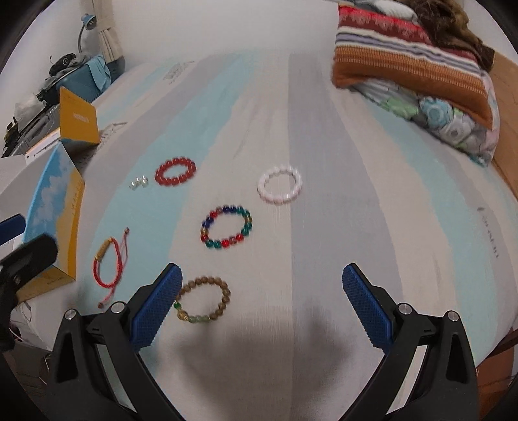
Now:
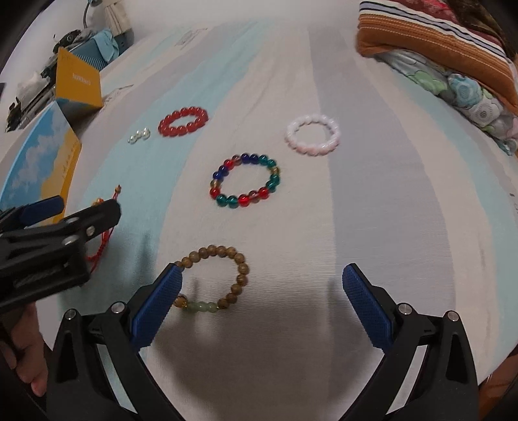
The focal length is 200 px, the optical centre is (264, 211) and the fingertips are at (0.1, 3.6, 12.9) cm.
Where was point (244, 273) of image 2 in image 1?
[227, 295]
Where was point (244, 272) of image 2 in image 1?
[227, 295]
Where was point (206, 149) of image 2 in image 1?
[196, 200]
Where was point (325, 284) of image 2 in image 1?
[286, 305]
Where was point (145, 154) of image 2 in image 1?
[146, 201]
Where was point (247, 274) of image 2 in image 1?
[229, 296]
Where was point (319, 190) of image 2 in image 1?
[282, 234]
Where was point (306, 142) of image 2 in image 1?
[273, 193]
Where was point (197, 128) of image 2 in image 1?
[188, 179]
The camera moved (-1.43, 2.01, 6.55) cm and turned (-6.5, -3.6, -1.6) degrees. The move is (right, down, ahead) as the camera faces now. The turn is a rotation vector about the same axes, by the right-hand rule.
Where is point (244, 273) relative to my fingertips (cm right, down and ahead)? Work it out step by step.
Same point in image 1: (227, 295)
Lens distortion: small
Without the rotation = (227, 295) rotated by (6.5, 3.6, 1.6) degrees = (239, 268)
Shift in x = 239 - 244 = -5 px, too small to triangulate
Estimated depth ≈ 14.3 cm
Right of the camera ≈ -1.5 cm
Down from the camera ≈ 4.6 cm
From the fingertips = (right, down, depth) - fingertips = (-1.5, 4.6, 14.3) - (0.1, 3.6, 12.9) = (-1.6, 1.0, 1.4) cm
Between the fingers? maybe
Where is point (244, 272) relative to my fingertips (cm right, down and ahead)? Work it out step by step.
Same point in image 1: (227, 295)
Lens distortion: small
Without the rotation = (227, 295) rotated by (6.5, 3.6, 1.6) degrees = (239, 268)
Shift in x = 239 - 244 = -5 px, too small to triangulate
Estimated depth ≈ 14.3 cm
Right of the camera ≈ -1.5 cm
Down from the camera ≈ 4.5 cm
From the fingertips = (right, down, depth) - fingertips = (-1.5, 4.5, 14.3) - (0.1, 3.6, 12.9) = (-1.6, 0.9, 1.4) cm
Between the fingers? maybe
